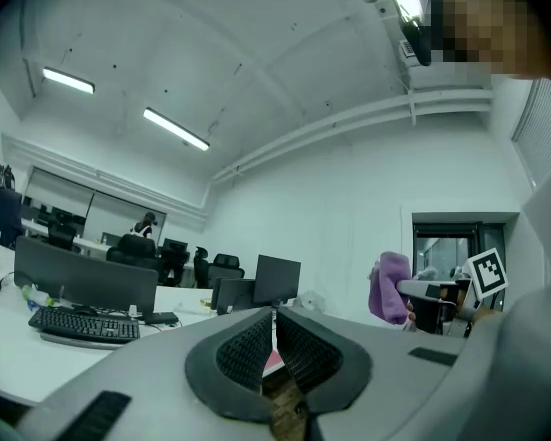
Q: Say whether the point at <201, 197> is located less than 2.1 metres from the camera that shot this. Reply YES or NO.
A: NO
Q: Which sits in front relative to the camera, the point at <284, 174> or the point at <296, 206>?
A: the point at <296, 206>
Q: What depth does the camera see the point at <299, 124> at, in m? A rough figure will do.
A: 2.2 metres
